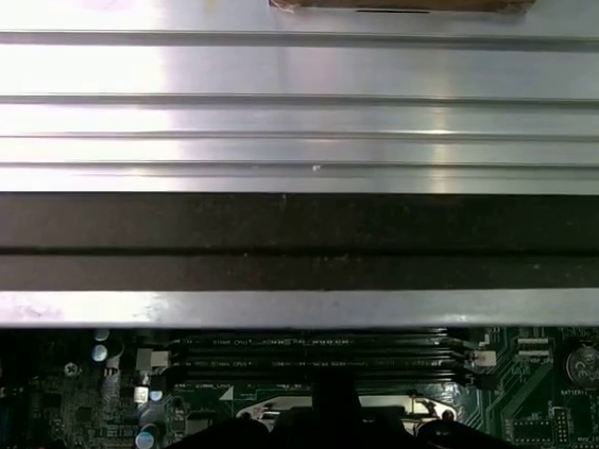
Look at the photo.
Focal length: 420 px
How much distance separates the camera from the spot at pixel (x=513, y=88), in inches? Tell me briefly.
Close to 9.8 inches.
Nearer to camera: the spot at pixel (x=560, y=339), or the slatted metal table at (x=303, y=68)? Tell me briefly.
The spot at pixel (x=560, y=339) is closer to the camera.
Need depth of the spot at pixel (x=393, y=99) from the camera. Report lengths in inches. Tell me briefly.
9.7 inches, roughly.
